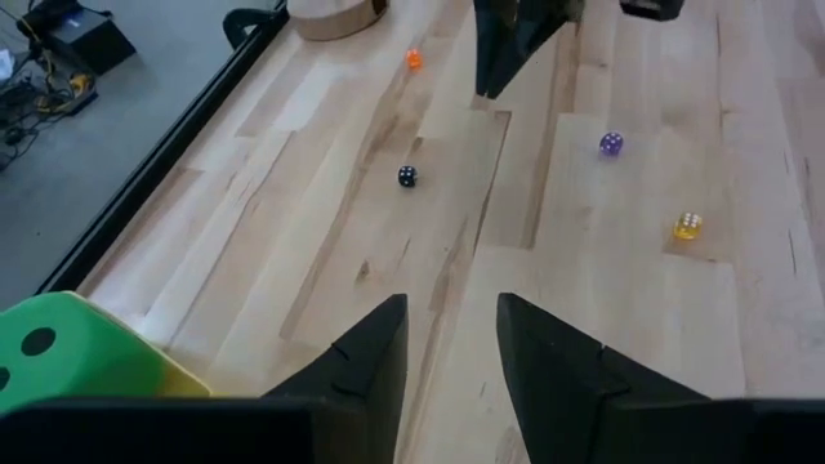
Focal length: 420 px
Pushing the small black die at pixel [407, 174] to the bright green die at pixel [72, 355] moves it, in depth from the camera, closer
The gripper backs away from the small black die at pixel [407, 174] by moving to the right.
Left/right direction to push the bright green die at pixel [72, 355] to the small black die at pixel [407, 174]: right.
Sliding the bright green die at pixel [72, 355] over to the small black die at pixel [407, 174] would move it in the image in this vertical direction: up.
